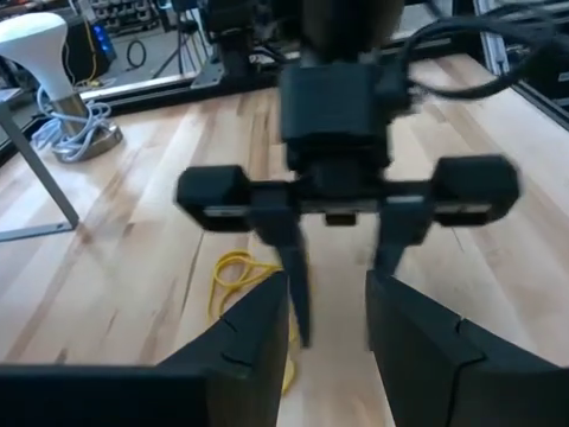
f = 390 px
Does the camera see the point at (355, 154) from a shorter distance than the point at (199, 133)? Format: JSON
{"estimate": true}

Camera distance of the point at (350, 40) in inches? No need to be exact. Format: JSON
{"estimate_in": 8}

Now determine: the point at (491, 64) or the point at (312, 241), which is farther from the camera? Format: JSON
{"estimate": "point at (491, 64)"}

Judging from the image, how far is the point at (144, 287) from the point at (57, 350) in inches? No need to be exact. Format: JSON
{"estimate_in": 3}

Find the depth of the point at (57, 350). (in inches) No need to be exact. Format: JSON
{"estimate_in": 11}

How far does the point at (491, 64) sit from the point at (199, 133) in inches? No need to be exact. Format: JSON
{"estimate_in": 16}

